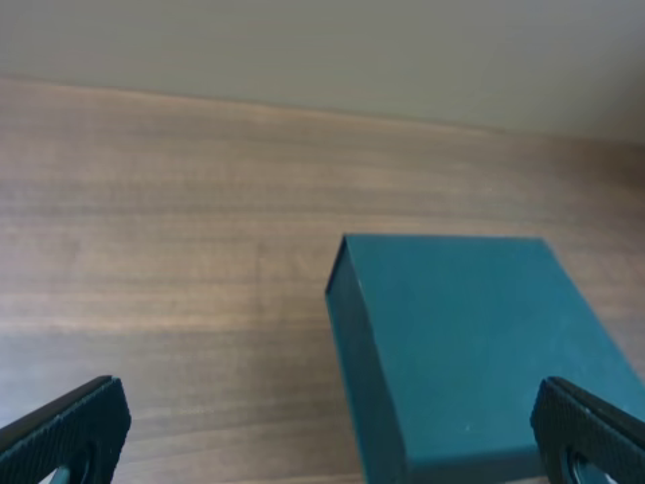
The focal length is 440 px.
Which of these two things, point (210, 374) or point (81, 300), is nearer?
point (210, 374)

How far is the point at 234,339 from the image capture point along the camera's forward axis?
1.195 ft

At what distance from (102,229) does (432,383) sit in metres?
0.329

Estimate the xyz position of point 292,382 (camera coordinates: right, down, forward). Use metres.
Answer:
(-0.024, 0.112, 0.347)

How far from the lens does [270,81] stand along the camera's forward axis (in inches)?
24.50

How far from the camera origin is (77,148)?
490 millimetres

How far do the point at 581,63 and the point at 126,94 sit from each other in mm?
689

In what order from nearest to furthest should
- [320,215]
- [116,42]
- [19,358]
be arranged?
[19,358]
[320,215]
[116,42]

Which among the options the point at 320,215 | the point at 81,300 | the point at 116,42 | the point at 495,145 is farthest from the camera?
the point at 495,145

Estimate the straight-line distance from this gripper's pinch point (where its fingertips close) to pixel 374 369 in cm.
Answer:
21.0

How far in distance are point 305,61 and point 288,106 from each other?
7.0cm

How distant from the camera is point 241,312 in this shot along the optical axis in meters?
0.383

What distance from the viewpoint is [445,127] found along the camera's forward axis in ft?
2.315

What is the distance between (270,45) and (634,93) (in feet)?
2.102

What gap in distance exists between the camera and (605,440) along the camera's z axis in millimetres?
70

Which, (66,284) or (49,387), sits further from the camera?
(66,284)

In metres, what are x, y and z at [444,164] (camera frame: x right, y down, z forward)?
(0.175, -0.111, 0.624)

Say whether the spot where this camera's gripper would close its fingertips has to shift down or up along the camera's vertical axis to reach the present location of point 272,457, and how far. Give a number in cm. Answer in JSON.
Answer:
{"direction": "down", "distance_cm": 11.7}

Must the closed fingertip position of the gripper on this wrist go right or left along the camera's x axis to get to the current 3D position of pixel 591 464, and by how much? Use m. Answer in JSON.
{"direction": "right", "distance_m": 0.047}

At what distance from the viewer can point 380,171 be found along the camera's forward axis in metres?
0.581

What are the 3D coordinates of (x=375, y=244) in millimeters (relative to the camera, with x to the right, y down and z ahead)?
(44, 2, 358)

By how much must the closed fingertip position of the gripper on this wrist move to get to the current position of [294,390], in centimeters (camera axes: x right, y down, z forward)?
(-2.3, 8.3, 24.8)

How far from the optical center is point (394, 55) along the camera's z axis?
2.050ft

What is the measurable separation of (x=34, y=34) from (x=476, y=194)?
588 mm

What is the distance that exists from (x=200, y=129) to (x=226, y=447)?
397 mm

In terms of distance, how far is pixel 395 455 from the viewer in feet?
0.853

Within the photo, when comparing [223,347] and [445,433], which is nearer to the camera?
[445,433]
